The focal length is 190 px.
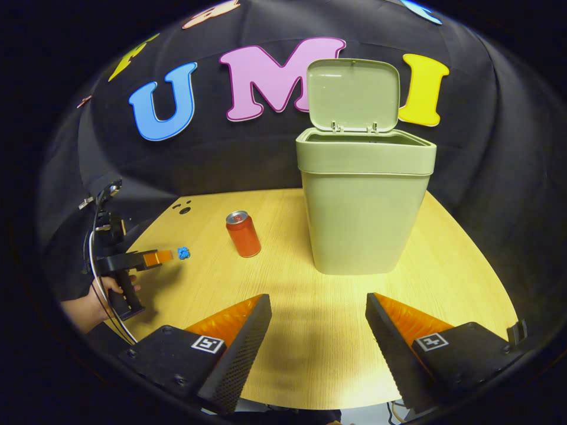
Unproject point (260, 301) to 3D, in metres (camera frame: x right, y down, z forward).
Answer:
(-0.020, 0.076, 0.130)

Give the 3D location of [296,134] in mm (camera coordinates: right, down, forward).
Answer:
(30, -263, 526)

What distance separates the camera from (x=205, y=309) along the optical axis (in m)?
0.32

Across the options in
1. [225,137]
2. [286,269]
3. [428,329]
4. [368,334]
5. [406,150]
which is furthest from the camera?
[225,137]

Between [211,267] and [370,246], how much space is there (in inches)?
14.32

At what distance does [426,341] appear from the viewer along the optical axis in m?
0.05

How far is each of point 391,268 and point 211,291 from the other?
37.5 centimetres

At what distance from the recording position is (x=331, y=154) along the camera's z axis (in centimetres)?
20.9

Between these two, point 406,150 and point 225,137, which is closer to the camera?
point 406,150

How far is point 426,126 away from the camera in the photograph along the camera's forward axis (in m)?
0.41

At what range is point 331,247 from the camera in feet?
0.99

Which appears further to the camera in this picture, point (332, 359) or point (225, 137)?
point (225, 137)

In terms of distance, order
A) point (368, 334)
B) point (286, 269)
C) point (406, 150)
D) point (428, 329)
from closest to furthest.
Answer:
point (428, 329) < point (406, 150) < point (368, 334) < point (286, 269)

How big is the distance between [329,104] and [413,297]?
45.5cm

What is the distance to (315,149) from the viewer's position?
214 millimetres

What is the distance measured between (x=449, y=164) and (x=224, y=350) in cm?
79.4

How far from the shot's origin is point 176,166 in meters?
0.66

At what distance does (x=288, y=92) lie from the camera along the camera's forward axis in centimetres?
42.5

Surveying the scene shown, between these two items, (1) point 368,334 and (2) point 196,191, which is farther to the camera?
(2) point 196,191

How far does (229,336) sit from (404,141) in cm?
39.0

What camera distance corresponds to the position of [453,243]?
0.32 metres

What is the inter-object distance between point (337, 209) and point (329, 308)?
195mm

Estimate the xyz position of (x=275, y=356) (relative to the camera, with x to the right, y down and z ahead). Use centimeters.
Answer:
(-2.7, 25.5, 21.7)
